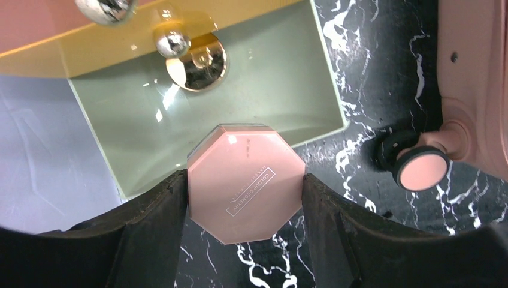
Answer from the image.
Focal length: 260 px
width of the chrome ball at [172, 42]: 2.2 cm.
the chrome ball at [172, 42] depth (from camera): 16.0 cm.
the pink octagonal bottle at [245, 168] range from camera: 12.8 cm.
